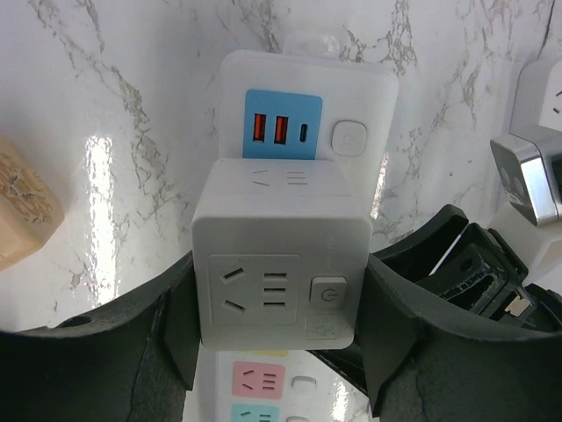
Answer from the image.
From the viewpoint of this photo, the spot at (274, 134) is 15.5cm away.
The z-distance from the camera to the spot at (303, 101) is 15.0cm.
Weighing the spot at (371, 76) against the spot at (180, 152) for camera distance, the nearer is the spot at (371, 76).
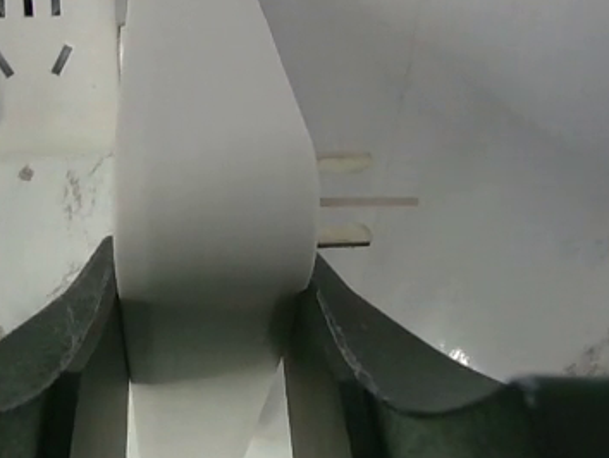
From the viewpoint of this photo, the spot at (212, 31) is 13.7cm away.
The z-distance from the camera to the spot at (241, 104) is 11.6cm.
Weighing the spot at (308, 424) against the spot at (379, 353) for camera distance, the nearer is the spot at (379, 353).
